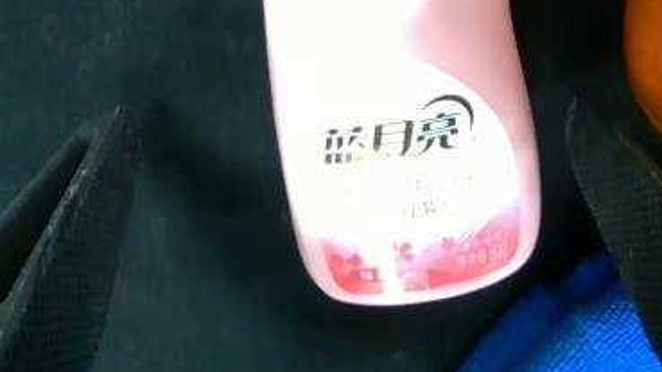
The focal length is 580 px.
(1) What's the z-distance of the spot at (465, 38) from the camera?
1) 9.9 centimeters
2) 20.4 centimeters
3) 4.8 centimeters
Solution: 1)
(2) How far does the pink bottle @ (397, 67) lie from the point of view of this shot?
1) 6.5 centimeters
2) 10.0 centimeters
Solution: 2)
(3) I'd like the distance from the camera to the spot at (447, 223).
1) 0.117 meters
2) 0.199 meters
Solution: 1)
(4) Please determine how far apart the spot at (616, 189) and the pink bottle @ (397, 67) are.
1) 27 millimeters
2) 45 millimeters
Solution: 2)
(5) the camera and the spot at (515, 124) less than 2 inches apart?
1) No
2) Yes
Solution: 1)
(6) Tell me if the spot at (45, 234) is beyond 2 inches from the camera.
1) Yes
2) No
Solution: 1)
